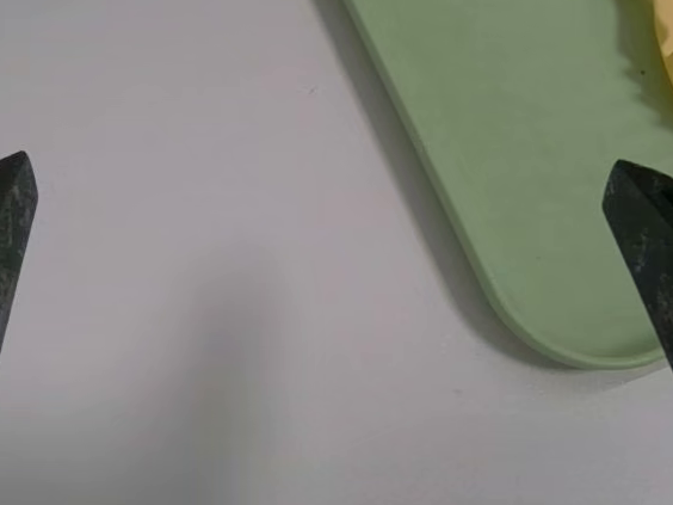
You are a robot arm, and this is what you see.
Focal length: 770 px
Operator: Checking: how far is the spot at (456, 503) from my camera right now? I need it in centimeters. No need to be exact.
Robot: roughly 22 cm
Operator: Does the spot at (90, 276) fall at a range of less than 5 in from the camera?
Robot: nope
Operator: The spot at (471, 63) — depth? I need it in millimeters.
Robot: roughly 261 mm
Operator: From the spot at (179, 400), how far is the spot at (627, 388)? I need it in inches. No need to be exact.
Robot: roughly 5 in
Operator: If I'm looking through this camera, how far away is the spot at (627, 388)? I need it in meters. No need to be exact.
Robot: roughly 0.23 m
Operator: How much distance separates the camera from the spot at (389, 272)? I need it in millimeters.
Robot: roughly 237 mm
